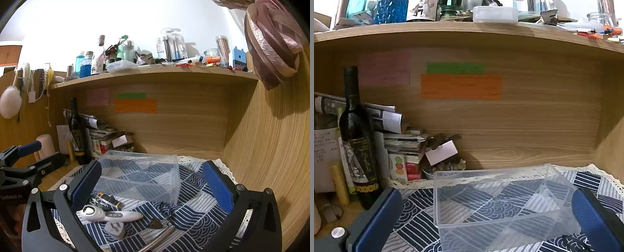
> camera distance: the surface at (526,24) less than the surface at (341,120)? Answer yes or no.
yes
> Give the depth of the surface at (436,111) relative to the camera. (in inches)
20.5 inches
> Which is the far one, the surface at (421,122) or the surface at (327,201)?
the surface at (421,122)
> Which one's further back, the surface at (485,0) or the surface at (547,82)?
the surface at (547,82)
> need distance the surface at (547,82) to the surface at (436,111)
(in inches)
11.9 inches
